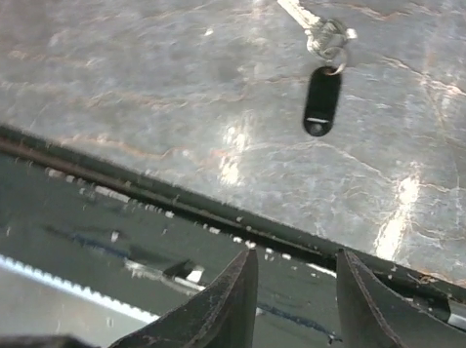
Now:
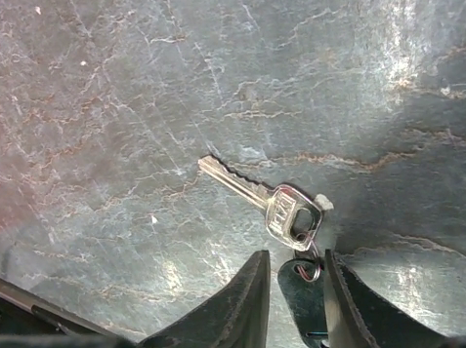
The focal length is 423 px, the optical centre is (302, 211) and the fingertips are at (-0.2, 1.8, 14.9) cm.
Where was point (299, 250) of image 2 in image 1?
[326, 61]
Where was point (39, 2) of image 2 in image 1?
out of view
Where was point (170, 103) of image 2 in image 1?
out of view
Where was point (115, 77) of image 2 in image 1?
out of view
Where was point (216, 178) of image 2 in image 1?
[285, 9]
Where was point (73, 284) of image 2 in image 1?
[49, 91]
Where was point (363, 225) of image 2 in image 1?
[368, 50]
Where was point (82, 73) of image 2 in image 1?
out of view
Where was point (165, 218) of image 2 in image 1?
[222, 32]
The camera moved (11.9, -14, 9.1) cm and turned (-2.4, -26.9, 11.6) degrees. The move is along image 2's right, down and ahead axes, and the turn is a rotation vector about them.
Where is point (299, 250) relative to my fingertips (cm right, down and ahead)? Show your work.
In image 1: (326, 61)
Lens distortion: small
With the camera's turn undone = (326, 61) rotated by (2.4, 26.9, -11.6) degrees = (508, -6)
Parallax in y = -6 - 250 = -256 px
Pixels from centre = -6 - 211 = -217 px
Depth = (focal length * move down - pixels from centre * move ahead) / parallax = (423 * (-14) - (-217) * 9.1) / (-256) = (-5922 - (-1974.7)) / (-256) = -3947.3 / (-256) = 15.4 cm
Right of the camera = (x - centre x) * depth / focal length = (299 - 302) * 15.4 / 423 = -0.1 cm
Down from the camera = (y - centre y) * depth / focal length = (250 - 211) * 15.4 / 423 = 1.4 cm
Offset = (right, down, depth) - fingertips = (-0.1, 1.4, 15.4) - (-0.2, 1.8, 14.9) = (0.1, -0.4, 0.5) cm
Between the fingers? maybe
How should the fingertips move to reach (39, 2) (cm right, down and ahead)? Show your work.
In image 1: out of view, so can't triangulate
Estimated depth ~ 16.2 cm
Right of the camera ~ -10.2 cm
Down from the camera ~ -8.1 cm
Offset = (right, down, depth) - fingertips = (-10.2, -8.1, 16.2) - (-0.2, 1.8, 14.9) = (-10.0, -9.9, 1.3) cm
Between the fingers? no
